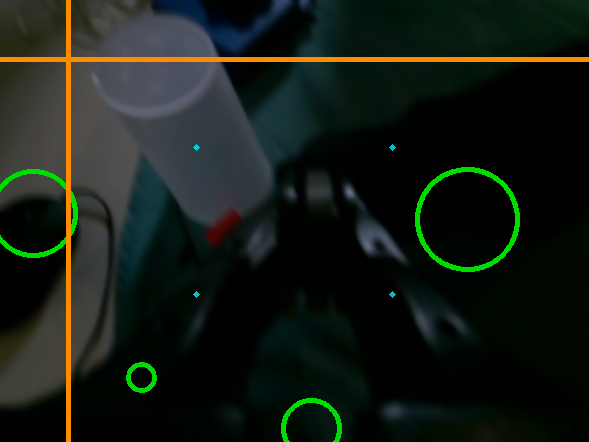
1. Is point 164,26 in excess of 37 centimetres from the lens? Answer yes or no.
no
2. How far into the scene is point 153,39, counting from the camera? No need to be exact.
17 centimetres.
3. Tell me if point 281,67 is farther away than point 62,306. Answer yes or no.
yes
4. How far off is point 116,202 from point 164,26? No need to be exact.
It's about 16 centimetres.
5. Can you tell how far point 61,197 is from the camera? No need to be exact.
Looks like 29 centimetres.
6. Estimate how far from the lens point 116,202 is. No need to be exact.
Depth: 29 centimetres.
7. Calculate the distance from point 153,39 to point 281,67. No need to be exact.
approx 18 centimetres
